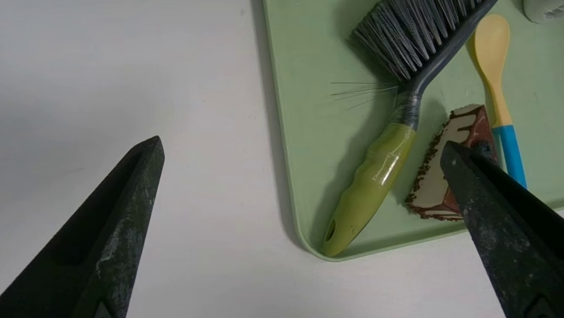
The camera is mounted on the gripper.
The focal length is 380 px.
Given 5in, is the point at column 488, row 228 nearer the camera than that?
Yes

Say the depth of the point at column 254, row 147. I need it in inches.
11.3in

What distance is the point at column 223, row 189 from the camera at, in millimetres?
279mm

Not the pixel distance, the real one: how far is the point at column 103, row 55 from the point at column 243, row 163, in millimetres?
126mm

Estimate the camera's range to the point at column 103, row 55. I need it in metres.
0.260m

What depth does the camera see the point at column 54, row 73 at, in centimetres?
25.0cm

